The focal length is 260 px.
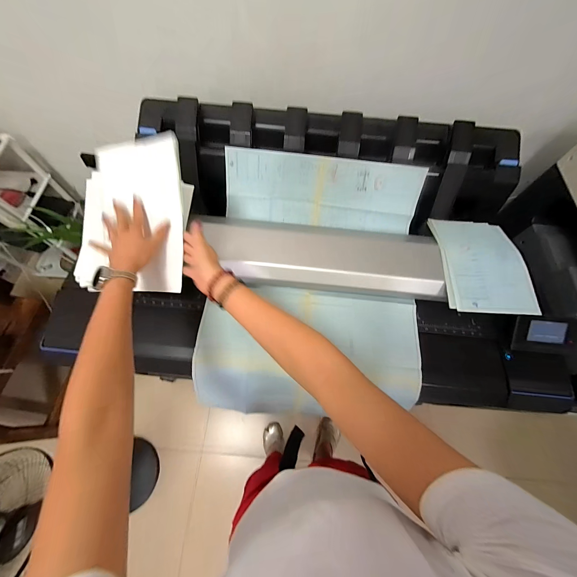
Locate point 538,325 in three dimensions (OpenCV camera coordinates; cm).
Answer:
(61.3, 9.0, 63.0)

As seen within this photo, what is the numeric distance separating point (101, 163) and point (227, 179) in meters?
0.317

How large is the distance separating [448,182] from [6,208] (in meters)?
1.617

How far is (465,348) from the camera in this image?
728 mm

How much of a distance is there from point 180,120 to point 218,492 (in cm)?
161.8

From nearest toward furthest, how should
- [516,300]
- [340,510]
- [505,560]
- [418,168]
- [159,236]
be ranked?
[505,560]
[340,510]
[159,236]
[516,300]
[418,168]

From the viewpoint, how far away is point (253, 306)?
0.412 m

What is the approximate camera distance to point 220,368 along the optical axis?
2.244 ft

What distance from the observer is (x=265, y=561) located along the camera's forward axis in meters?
0.238

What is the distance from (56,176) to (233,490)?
1.796m

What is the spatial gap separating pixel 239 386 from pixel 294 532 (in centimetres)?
45.9

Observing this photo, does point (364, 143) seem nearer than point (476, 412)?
Yes

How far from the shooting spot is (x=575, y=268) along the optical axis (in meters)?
0.775

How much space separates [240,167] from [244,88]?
1.216ft

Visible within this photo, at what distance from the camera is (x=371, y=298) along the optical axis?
0.691m

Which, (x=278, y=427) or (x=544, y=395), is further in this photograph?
(x=278, y=427)

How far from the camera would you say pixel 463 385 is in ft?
2.469

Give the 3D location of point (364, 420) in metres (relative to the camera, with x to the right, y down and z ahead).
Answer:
(0.086, 0.149, 0.290)

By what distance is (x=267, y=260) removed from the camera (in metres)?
0.783

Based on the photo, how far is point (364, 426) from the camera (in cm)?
28.8

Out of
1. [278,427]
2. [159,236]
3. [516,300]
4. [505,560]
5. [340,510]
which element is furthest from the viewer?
[278,427]

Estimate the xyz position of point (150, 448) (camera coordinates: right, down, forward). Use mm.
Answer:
(-717, 836, 1338)

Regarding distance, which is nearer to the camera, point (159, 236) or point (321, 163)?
point (159, 236)
